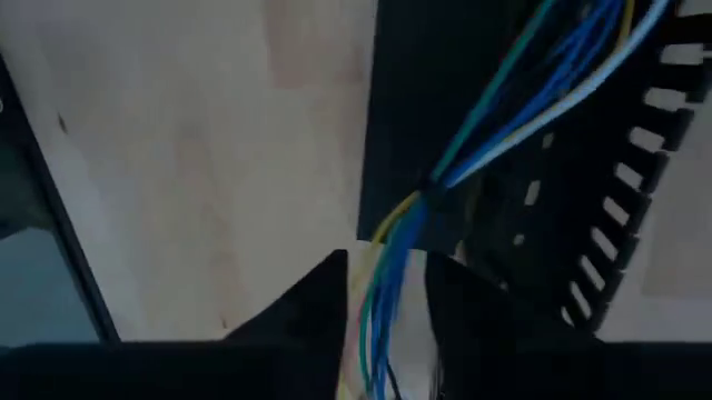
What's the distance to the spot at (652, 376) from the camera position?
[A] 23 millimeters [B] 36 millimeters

B

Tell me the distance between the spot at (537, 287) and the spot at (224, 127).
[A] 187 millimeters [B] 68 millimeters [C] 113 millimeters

A

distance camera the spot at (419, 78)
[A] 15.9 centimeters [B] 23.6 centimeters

A

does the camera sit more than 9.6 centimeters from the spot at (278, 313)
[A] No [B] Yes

A

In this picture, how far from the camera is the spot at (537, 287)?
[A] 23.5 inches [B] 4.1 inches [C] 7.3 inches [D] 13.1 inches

C

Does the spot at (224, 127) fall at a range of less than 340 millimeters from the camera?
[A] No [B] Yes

B

